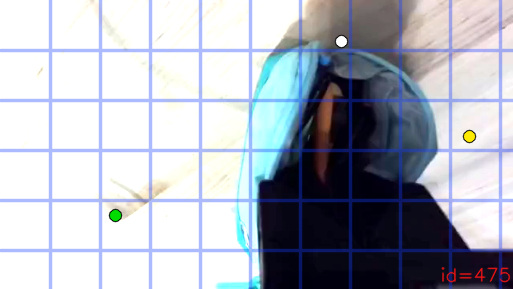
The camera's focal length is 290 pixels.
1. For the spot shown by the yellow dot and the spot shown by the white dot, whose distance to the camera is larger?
The spot shown by the yellow dot.
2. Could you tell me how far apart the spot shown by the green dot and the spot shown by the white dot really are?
28.4cm.
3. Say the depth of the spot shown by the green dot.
32.0cm.
